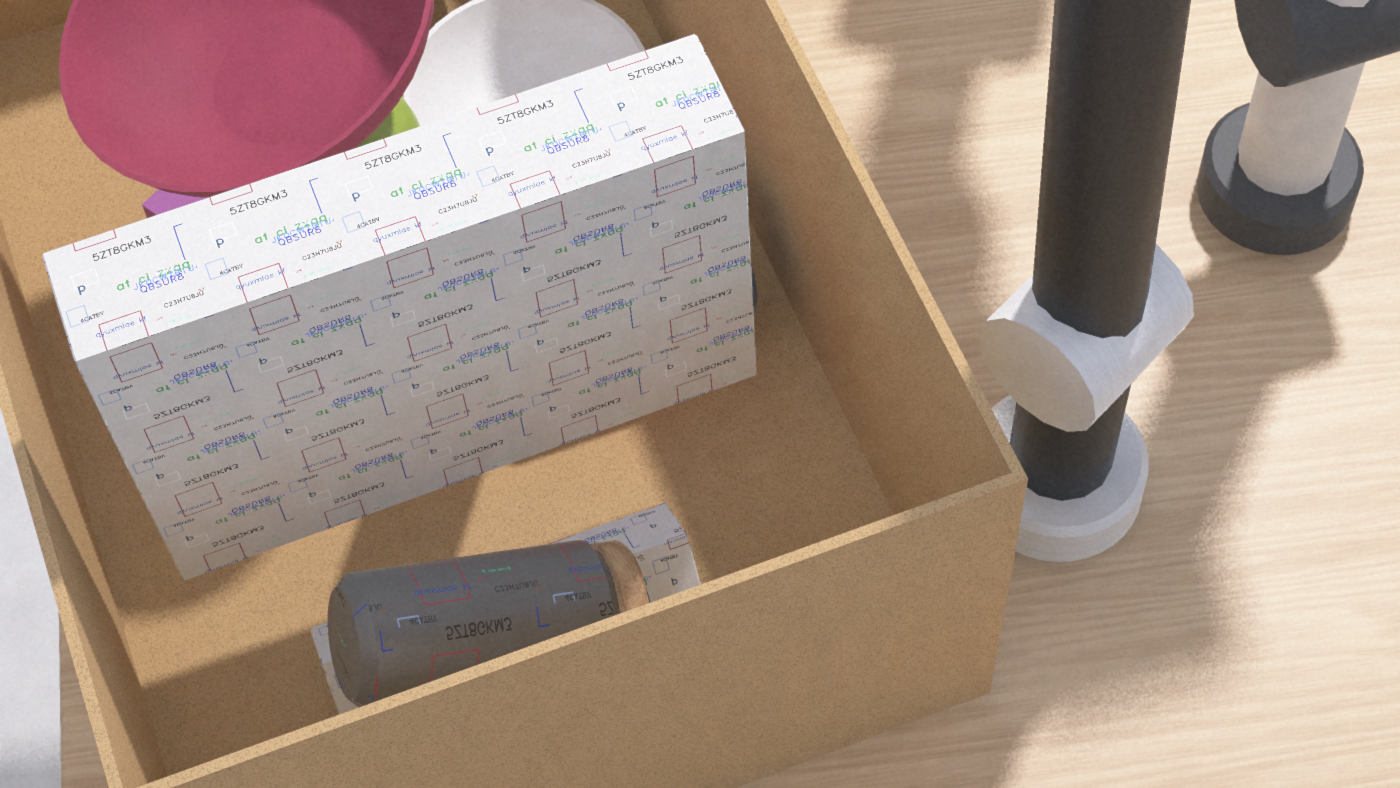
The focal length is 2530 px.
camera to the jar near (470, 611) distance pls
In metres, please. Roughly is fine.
1.2
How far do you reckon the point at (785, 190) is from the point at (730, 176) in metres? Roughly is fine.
0.2
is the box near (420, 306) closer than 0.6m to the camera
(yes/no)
no
